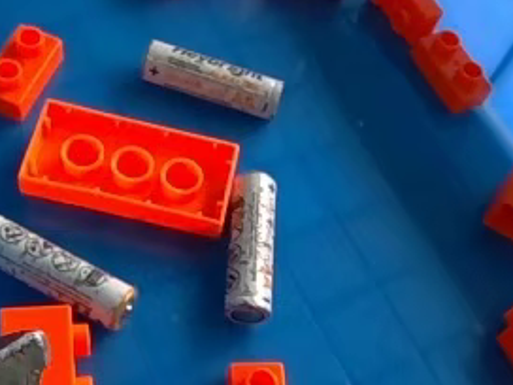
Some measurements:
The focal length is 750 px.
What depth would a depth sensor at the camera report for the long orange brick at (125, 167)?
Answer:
It's about 0.21 metres away.
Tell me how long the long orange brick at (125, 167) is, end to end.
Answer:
I'd say 0.06 metres.
